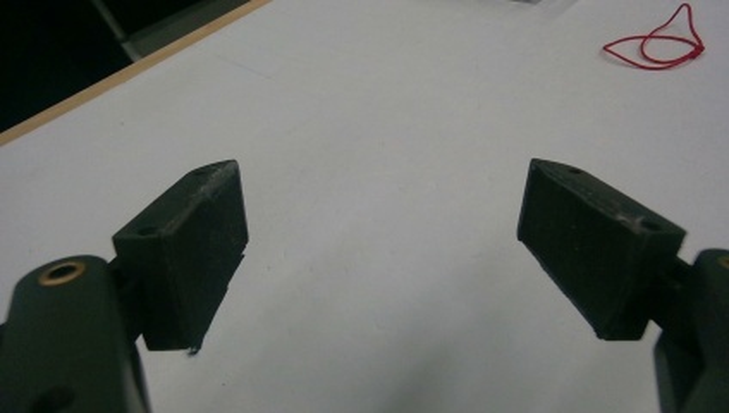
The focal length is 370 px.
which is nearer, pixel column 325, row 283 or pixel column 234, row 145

pixel column 325, row 283

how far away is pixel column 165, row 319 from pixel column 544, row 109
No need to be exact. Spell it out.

twenty-two centimetres

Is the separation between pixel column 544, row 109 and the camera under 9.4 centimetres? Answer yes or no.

no

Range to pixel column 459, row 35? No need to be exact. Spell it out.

twenty-nine centimetres

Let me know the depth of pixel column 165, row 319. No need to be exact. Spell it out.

seven centimetres

